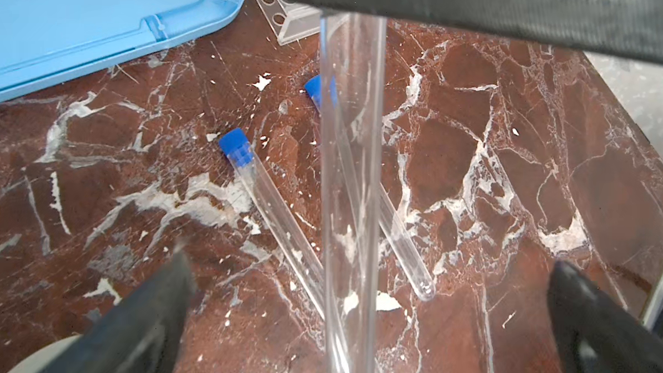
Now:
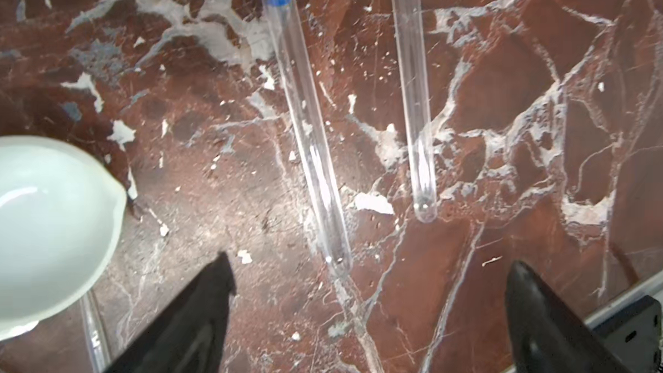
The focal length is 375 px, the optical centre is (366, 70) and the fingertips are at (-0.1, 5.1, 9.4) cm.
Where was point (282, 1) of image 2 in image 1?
[248, 160]
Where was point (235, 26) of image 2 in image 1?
[216, 194]
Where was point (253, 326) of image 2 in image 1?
out of view
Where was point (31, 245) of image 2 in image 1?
out of view
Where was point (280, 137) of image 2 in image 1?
[277, 272]
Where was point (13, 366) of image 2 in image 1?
out of view
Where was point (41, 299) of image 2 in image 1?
out of view
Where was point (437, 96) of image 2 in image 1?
[393, 187]
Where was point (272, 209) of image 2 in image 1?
[290, 345]
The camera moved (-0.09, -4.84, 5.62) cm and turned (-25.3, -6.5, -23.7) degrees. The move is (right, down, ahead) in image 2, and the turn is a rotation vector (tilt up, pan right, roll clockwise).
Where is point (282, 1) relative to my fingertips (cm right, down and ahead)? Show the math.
Match in image 1: (248, 160)
Lens distortion: small, but non-square pixels can throw off triangulation
Depth ≈ 17.6 cm
Right of the camera ≈ -3.9 cm
Down from the camera ≈ -3.0 cm
Offset = (right, down, depth) - fingertips = (-3.9, -3.0, 17.6) - (-0.1, 5.1, 9.4) = (-3.8, -8.1, 8.2) cm
Would closing now pinch that exact spot? no
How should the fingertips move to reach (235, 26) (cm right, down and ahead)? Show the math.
Match in image 1: (216, 194)
Lens distortion: small, but non-square pixels can throw off triangulation
Depth ≈ 17.9 cm
Right of the camera = (x - centre x) × depth / focal length = (235 - 366) × 17.9 / 375 = -6.3 cm
Down from the camera = (y - centre y) × depth / focal length = (26 - 70) × 17.9 / 375 = -2.1 cm
Offset = (right, down, depth) - fingertips = (-6.3, -2.1, 17.9) - (-0.1, 5.1, 9.4) = (-6.2, -7.2, 8.5) cm
Would closing now pinch that exact spot? no
